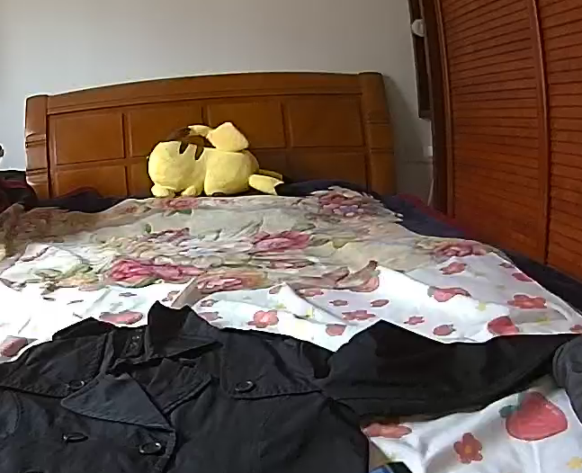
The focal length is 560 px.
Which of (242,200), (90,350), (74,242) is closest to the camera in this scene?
(90,350)

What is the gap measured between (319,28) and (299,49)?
12.9cm

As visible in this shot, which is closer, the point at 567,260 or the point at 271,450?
the point at 271,450

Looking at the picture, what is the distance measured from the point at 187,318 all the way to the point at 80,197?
1.235 meters

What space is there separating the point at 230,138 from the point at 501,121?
92.1 cm

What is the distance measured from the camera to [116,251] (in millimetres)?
1403

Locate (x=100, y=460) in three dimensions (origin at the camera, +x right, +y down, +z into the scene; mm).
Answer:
(-171, 209, 464)

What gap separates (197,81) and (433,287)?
1.482 metres

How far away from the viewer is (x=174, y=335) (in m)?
0.761

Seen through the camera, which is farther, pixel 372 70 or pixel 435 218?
pixel 372 70

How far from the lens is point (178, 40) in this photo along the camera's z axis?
2114 mm

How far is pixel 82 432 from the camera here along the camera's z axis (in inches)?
20.71

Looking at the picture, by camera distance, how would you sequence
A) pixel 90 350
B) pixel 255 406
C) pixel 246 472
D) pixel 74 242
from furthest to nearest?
pixel 74 242 > pixel 90 350 > pixel 255 406 > pixel 246 472

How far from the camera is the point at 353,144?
2.155 metres

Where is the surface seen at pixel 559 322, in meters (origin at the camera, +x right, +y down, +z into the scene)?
(0.397, 0.104, 0.732)

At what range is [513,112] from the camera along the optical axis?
135.9 centimetres

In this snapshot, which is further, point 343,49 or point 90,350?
point 343,49

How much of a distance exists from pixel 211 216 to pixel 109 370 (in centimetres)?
108.9

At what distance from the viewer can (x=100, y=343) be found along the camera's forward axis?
2.362 ft

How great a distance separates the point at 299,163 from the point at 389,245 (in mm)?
982

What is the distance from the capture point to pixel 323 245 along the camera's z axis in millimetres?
1412

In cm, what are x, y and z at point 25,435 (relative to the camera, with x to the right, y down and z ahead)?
(-26.8, 20.5, 49.8)

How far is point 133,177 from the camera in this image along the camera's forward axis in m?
2.044
